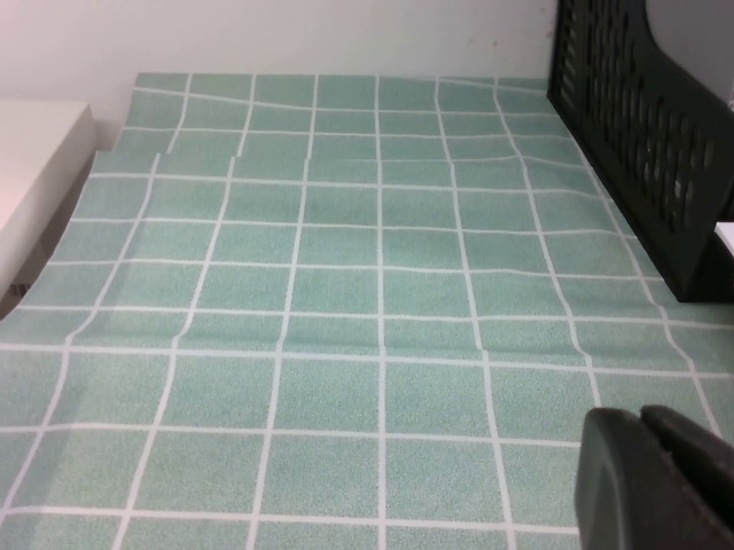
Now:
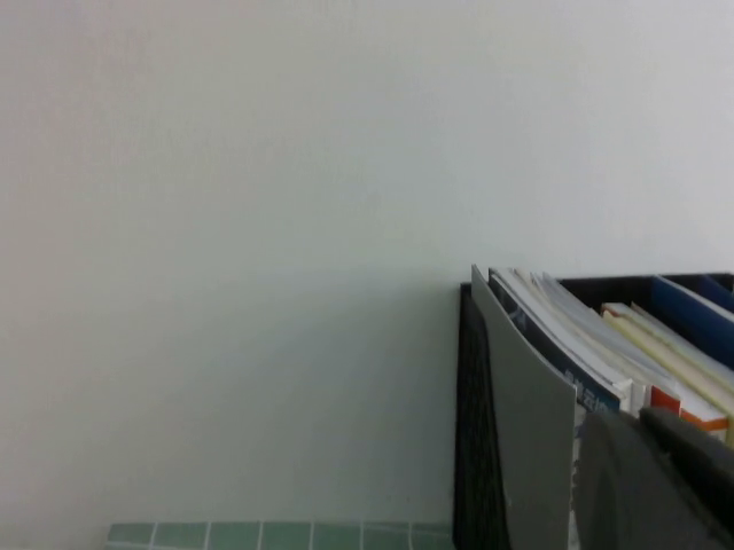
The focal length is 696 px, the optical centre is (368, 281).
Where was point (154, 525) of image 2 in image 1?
[188, 75]
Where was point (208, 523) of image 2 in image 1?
[252, 75]
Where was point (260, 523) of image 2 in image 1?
[315, 76]
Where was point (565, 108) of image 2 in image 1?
out of view
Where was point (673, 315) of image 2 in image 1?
out of view
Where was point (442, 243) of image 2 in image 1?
out of view
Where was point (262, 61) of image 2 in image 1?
out of view
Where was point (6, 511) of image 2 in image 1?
[13, 59]
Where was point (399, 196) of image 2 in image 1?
out of view
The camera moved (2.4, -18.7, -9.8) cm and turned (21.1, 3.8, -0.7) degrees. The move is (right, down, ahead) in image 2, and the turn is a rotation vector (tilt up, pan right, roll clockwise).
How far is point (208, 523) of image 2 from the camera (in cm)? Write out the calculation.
Same point in image 1: (252, 75)
Lens distortion: small
Without the rotation = (252, 75) rotated by (-21.1, -3.8, 0.7) degrees = (210, 335)
Disparity in y = 335 - 523 = -188 px
Pixels from centre = 335 - 281 = 54 px
Depth = (focal length · move down - pixels from centre · move ahead) / disparity = (696 · (-18.7) - 54 · (-9.8)) / (-188) = (-13015.2 - (-529.2)) / (-188) = -12486 / (-188) = 66.4 cm
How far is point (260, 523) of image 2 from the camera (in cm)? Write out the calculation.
Same point in image 1: (315, 76)
Lens distortion: small
Without the rotation = (315, 76) rotated by (-21.1, -3.8, 0.7) degrees = (272, 337)
Disparity in y = 337 - 523 = -186 px
Pixels from centre = 337 - 281 = 56 px
Depth = (focal length · move down - pixels from centre · move ahead) / disparity = (696 · (-18.7) - 56 · (-9.8)) / (-186) = (-13015.2 - (-548.8)) / (-186) = -12466.4 / (-186) = 67.0 cm
